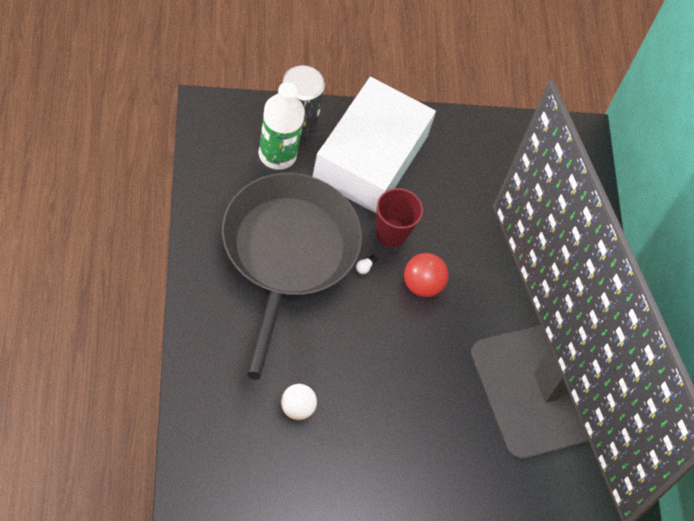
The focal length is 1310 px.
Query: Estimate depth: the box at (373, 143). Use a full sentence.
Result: In camera coordinates, the box at (373, 143) has a depth of 230 centimetres.
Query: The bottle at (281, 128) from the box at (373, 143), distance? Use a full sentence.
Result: Taking depth into account, the bottle at (281, 128) and the box at (373, 143) are 17 centimetres apart.
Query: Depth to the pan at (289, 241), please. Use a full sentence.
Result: The z-distance from the camera to the pan at (289, 241) is 227 centimetres.
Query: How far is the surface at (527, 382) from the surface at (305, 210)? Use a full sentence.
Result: The surface at (527, 382) and the surface at (305, 210) sit about 49 centimetres from each other.
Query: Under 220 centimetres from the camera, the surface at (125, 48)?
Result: Nope
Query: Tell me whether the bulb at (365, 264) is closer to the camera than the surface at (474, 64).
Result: Yep
